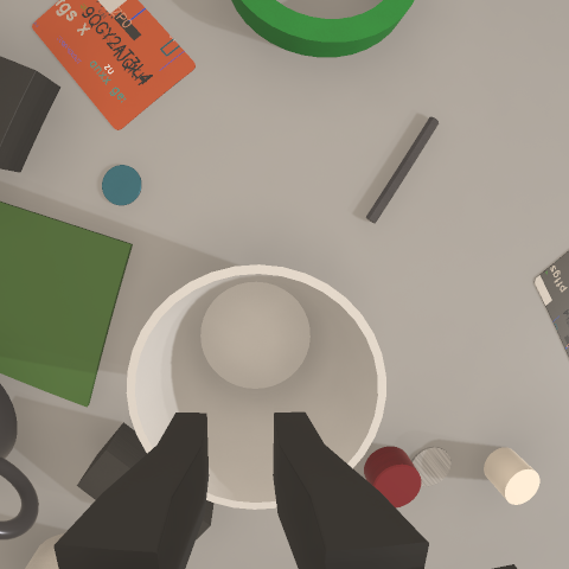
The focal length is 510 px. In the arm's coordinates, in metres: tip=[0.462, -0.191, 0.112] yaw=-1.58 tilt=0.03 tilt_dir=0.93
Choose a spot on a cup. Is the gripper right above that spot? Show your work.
Cup: at (256, 372)
Where the gripper would land: (246, 338)
Gap right in the picture: about 0.005 m
Gap up in the picture: about -0.018 m
Picture right, in the arm's axes = (cos(yaw), sin(yaw)) = (cos(-1.58), sin(-1.58)) = (-0.009, -1.000)
Picture up, in the arm's axes = (-sin(yaw), cos(yaw)) = (1.000, -0.009)
Move = gap right * picture right + gap up * picture up = 0.005 * (-0.009, -1.000) + (-0.018) * (1.000, -0.009) = (-0.018, -0.005) m
New position = tip + move = (0.462, -0.191) + (-0.018, -0.005) = (0.444, -0.196) m
Length of the move = sqrt((-0.018)^2 + (-0.005)^2) = 0.019 m
Lined up (within 0.02 m)? 0.019 < 0.02, so yes
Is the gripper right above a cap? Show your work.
Cap: at (511, 475)
Where the gripper would land: (246, 338)
Gap right in the picture: about 0.147 m
Gap up in the picture: about -0.075 m
Picture right, in the arm's axes = (cos(yaw), sin(yaw)) = (cos(-1.58), sin(-1.58)) = (-0.009, -1.000)
Picture up, in the arm's axes = (-sin(yaw), cos(yaw)) = (1.000, -0.009)
Move = gap right * picture right + gap up * picture up = 0.147 * (-0.009, -1.000) + (-0.075) * (1.000, -0.009) = (-0.076, -0.146) m
New position = tip + move = (0.462, -0.191) + (-0.076, -0.146) = (0.386, -0.337) m
Length of the move = sqrt((-0.076)^2 + (-0.146)^2) = 0.165 m
Lined up (within 0.02 m)? 0.165 >= 0.02, so no
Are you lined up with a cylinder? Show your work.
Cylinder: at (392, 475)
Where the gripper would land: (246, 338)
Gap right in the picture: about 0.077 m
Gap up in the picture: about -0.070 m
Picture right, in the arm's axes = (cos(yaw), sin(yaw)) = (cos(-1.58), sin(-1.58)) = (-0.009, -1.000)
Picture up, in the arm's axes = (-sin(yaw), cos(yaw)) = (1.000, -0.009)
Move = gap right * picture right + gap up * picture up = 0.077 * (-0.009, -1.000) + (-0.070) * (1.000, -0.009) = (-0.071, -0.076) m
New position = tip + move = (0.462, -0.191) + (-0.071, -0.076) = (0.391, -0.267) m
Length of the move = sqrt((-0.071)^2 + (-0.076)^2) = 0.104 m
Lined up (within 0.02 m)? 0.104 >= 0.02, so no
